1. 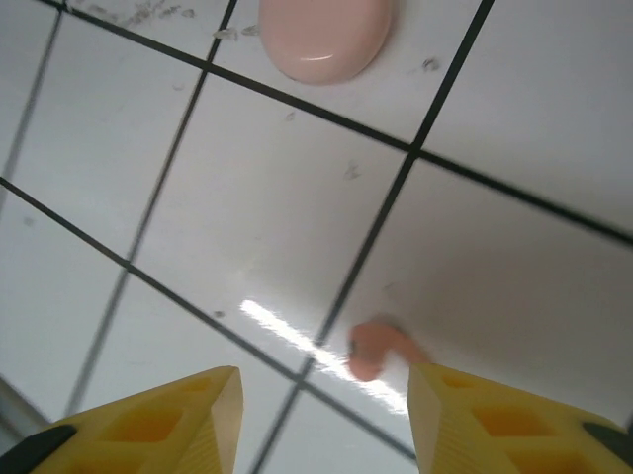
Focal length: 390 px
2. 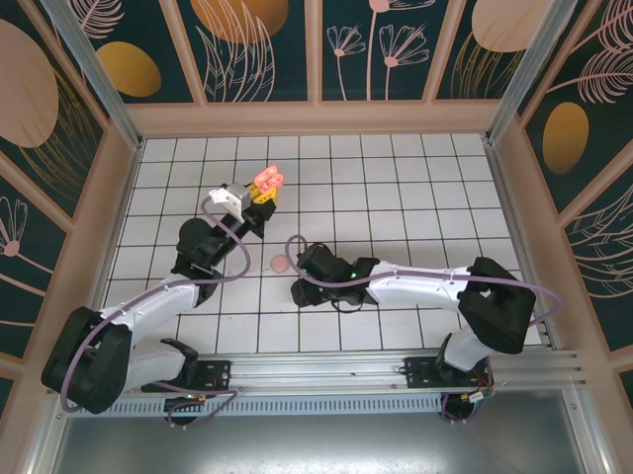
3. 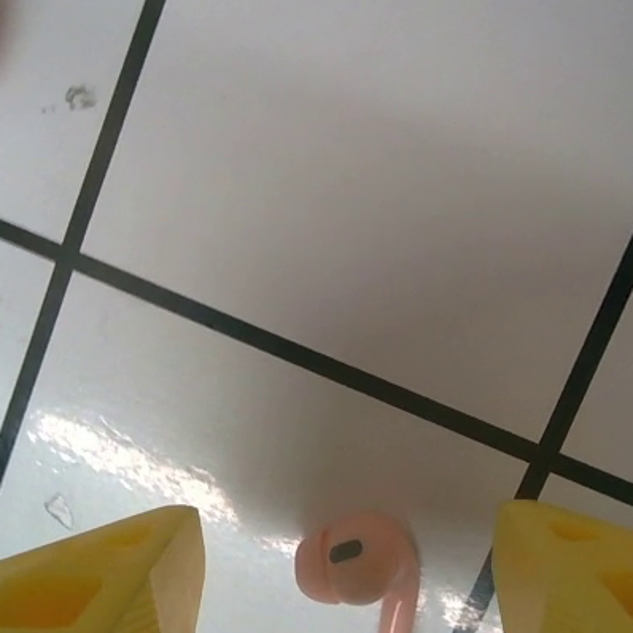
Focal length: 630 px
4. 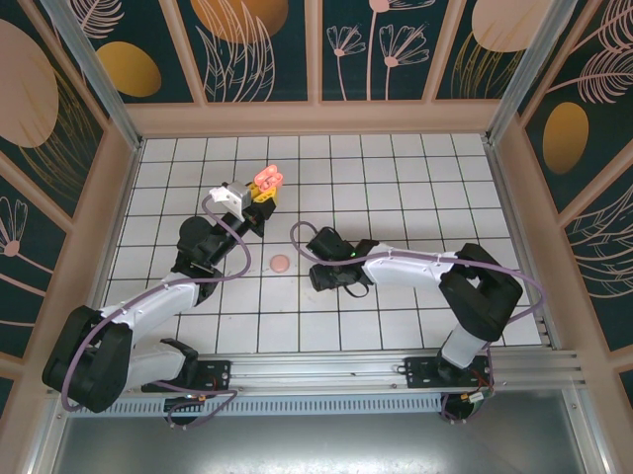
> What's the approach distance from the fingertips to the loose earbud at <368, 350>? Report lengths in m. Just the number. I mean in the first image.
0.046
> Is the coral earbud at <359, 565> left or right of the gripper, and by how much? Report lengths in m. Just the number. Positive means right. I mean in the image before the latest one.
+0.003
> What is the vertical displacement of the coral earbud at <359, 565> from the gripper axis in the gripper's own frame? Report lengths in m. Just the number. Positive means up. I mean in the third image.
-0.027
